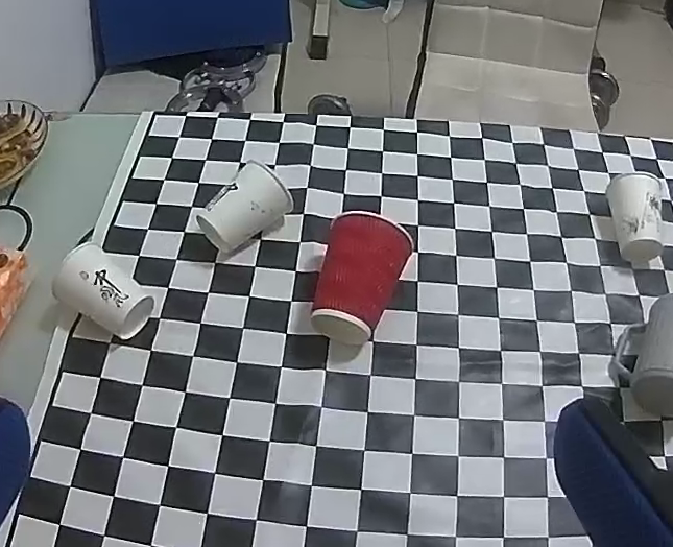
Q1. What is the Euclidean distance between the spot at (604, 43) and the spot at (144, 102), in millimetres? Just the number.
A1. 1801

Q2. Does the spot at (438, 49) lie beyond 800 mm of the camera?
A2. yes

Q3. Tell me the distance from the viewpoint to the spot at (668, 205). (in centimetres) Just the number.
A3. 76.3

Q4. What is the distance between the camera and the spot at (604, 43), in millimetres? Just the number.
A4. 2211

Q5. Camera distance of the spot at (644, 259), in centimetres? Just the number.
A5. 69.9

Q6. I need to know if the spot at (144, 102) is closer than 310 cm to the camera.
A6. yes

